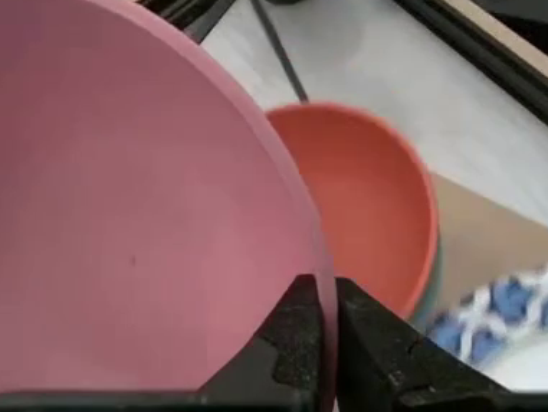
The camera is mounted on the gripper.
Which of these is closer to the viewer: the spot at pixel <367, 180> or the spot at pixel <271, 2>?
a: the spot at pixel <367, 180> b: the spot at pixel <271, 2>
a: the spot at pixel <367, 180>
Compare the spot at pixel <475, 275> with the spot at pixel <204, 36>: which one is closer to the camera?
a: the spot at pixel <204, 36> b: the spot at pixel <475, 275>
b: the spot at pixel <475, 275>
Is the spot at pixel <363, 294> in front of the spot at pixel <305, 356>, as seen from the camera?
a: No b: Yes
a: No
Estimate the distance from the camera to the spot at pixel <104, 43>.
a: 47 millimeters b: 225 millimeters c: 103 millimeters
c: 103 millimeters
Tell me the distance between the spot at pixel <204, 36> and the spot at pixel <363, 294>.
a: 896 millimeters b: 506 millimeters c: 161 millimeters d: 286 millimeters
b: 506 millimeters
